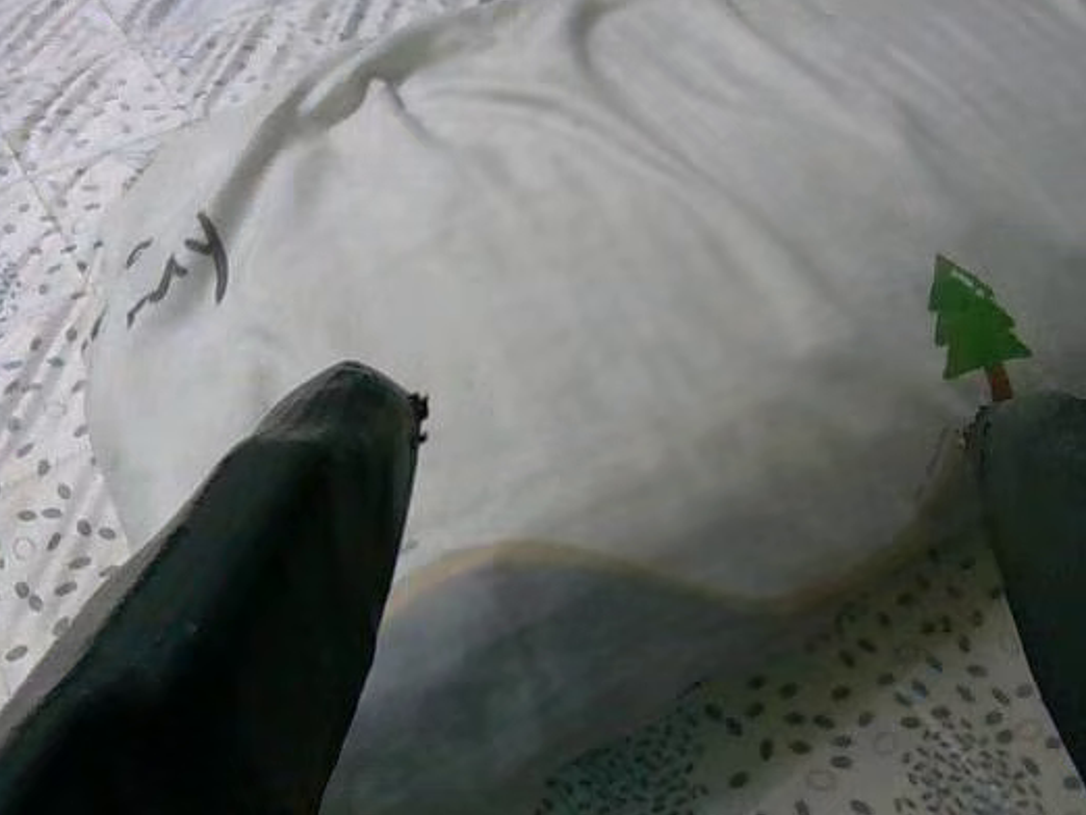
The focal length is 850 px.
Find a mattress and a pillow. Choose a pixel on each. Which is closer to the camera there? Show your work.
Mattress: at (130, 9), depth ≈ 59.7 cm
Pillow: at (706, 246), depth ≈ 29.2 cm
Depths: 29.2 < 59.7
Answer: pillow
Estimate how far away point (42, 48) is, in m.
0.567
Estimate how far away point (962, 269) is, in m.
0.307
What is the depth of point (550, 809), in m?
0.338
